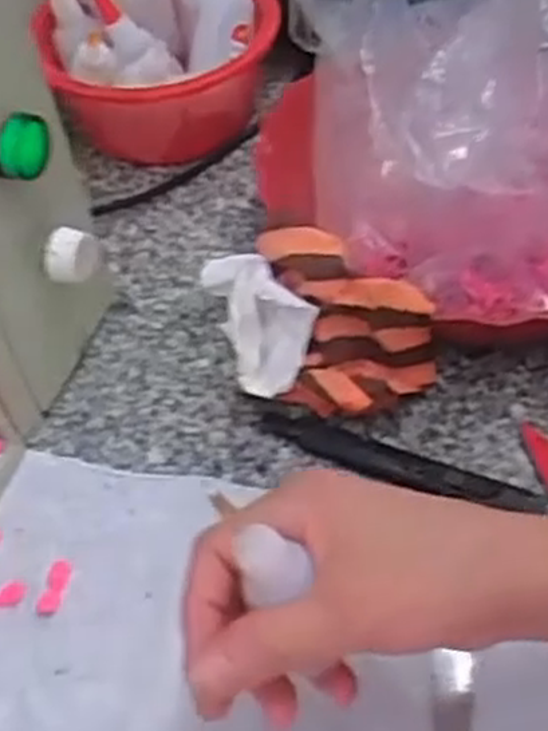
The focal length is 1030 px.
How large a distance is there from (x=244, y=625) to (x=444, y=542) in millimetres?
70

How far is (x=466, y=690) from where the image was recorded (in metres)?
0.411

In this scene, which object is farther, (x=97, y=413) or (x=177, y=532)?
(x=97, y=413)

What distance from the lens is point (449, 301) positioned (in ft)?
1.703

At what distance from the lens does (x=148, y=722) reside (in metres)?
0.423

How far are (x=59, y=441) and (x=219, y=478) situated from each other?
0.085 m

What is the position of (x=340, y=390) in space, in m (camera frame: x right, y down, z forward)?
(0.032, 0.012, 0.491)

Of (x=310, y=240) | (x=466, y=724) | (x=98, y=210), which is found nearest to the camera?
(x=466, y=724)

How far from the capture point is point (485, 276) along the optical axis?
0.527m

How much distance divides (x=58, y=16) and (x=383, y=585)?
0.450 meters

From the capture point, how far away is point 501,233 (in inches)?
20.67

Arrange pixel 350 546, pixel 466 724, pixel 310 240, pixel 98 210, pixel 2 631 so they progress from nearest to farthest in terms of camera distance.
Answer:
pixel 350 546 → pixel 466 724 → pixel 2 631 → pixel 310 240 → pixel 98 210

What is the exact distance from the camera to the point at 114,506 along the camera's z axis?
49.0 cm

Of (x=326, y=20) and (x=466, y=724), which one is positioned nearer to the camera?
(x=466, y=724)

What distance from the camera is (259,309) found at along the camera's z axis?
515 mm

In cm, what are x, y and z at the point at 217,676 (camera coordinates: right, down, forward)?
(-1.7, 9.8, 33.3)

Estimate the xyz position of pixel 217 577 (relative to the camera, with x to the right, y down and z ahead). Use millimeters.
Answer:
(-18, 70, 349)

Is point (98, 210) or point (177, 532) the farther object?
point (98, 210)

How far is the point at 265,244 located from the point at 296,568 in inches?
8.27

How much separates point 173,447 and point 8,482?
0.078 metres

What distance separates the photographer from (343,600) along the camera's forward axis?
335 millimetres

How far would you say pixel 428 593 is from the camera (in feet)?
1.101

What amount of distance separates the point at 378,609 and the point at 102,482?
7.95 inches
